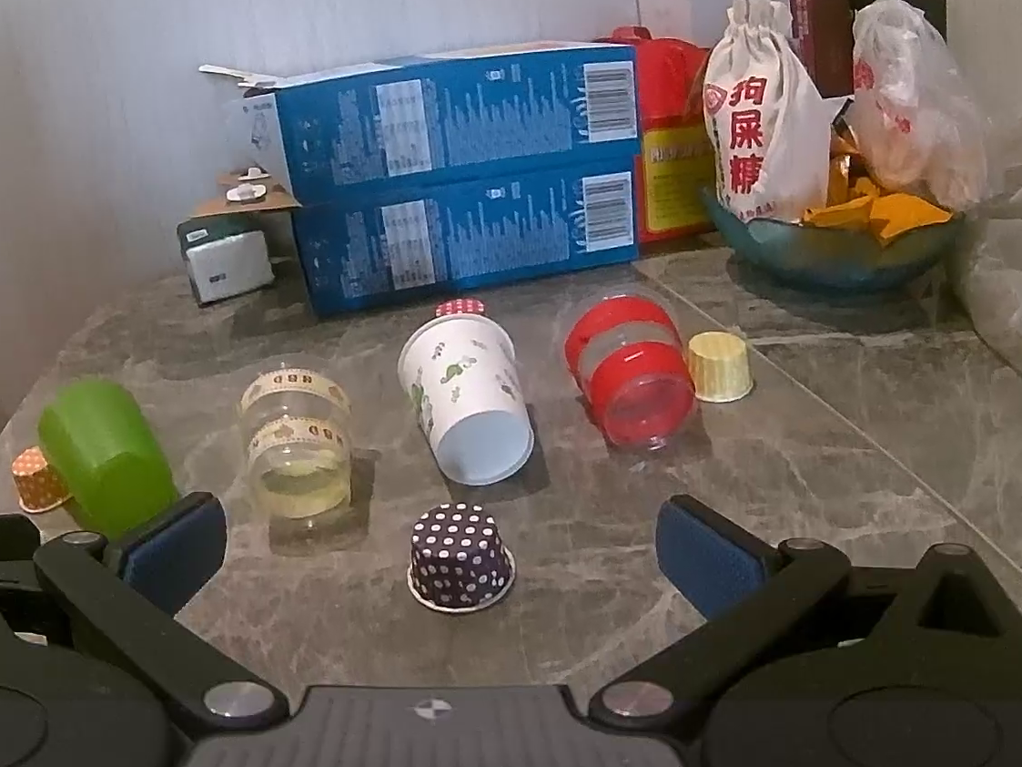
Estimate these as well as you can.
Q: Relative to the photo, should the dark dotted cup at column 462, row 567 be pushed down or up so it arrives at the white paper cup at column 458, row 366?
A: up
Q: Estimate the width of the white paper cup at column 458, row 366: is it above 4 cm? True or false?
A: true
